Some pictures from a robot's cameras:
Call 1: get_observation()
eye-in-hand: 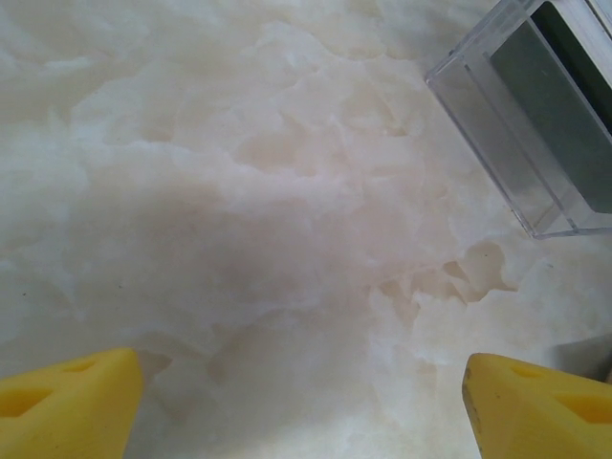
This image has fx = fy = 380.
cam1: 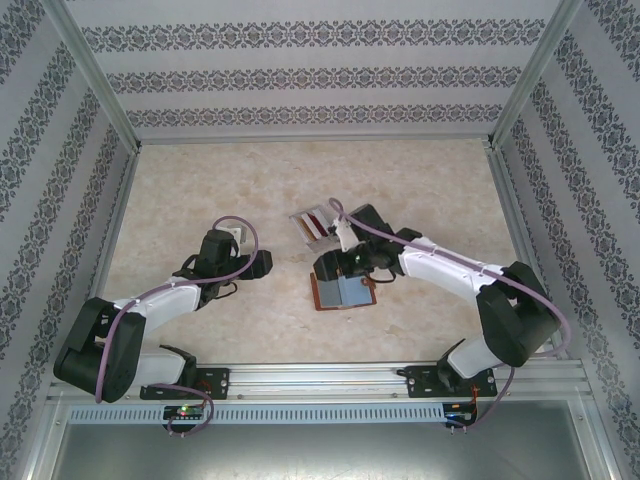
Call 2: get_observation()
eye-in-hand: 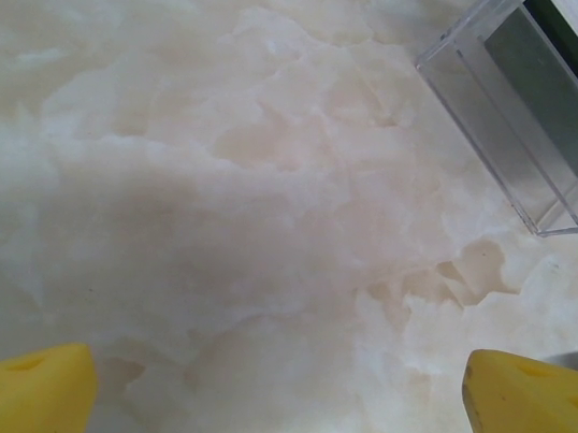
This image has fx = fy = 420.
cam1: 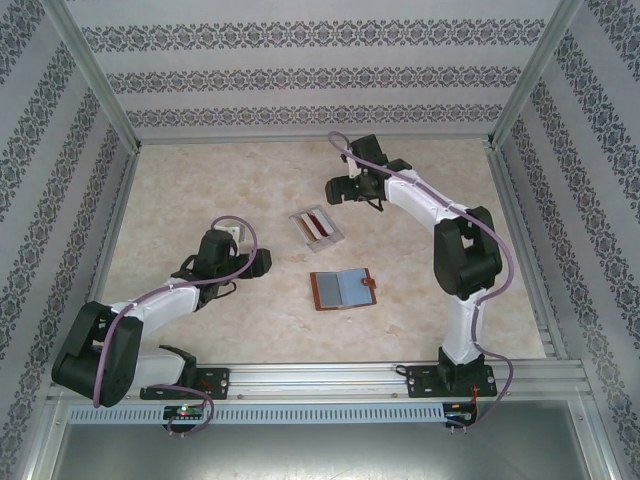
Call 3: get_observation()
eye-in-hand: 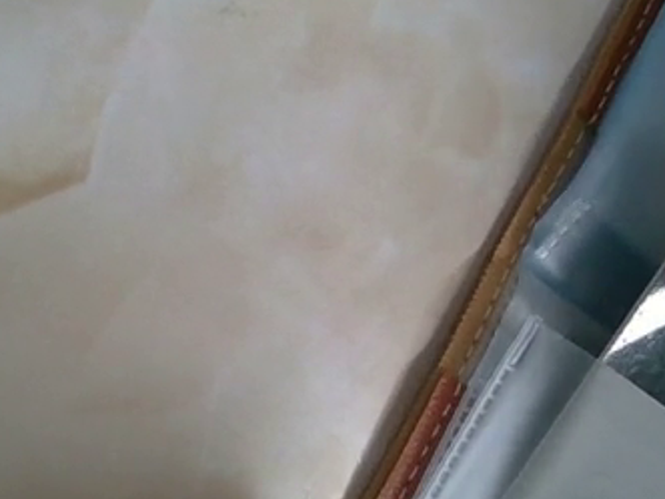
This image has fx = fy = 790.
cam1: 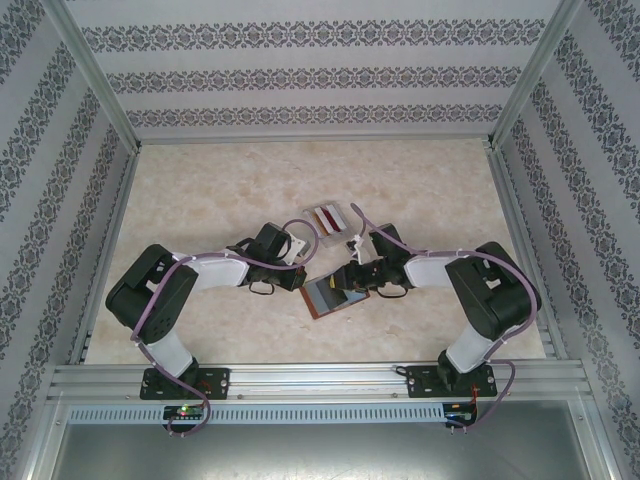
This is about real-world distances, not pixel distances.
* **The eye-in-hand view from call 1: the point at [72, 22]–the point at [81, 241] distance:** 8.3 centimeters
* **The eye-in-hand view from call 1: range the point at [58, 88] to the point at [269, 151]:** 7.8 centimeters
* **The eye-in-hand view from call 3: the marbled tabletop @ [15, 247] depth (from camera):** 8.4 centimeters
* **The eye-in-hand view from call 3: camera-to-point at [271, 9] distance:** 10.0 centimeters
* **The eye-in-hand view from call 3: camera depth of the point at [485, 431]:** 10.7 centimeters
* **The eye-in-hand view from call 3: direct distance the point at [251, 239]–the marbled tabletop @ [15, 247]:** 2.8 centimeters
